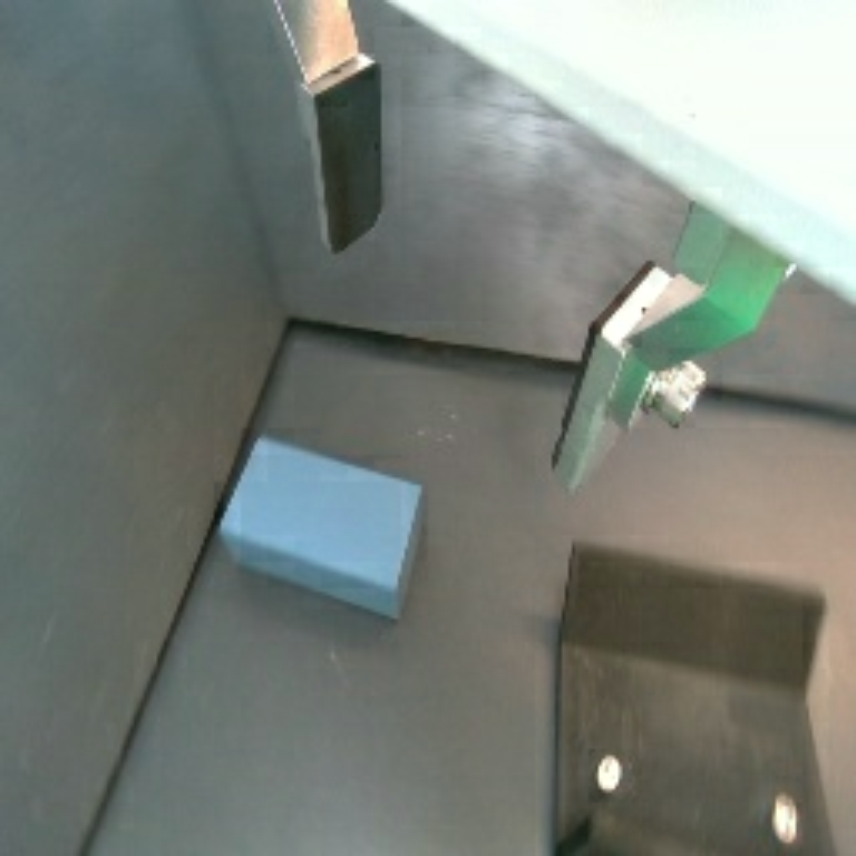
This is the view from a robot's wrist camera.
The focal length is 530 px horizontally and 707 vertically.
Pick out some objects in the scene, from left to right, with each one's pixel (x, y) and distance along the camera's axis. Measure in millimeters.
1. blue rectangular block: [299, 516], 283 mm
2. black metal bracket: [683, 727], 251 mm

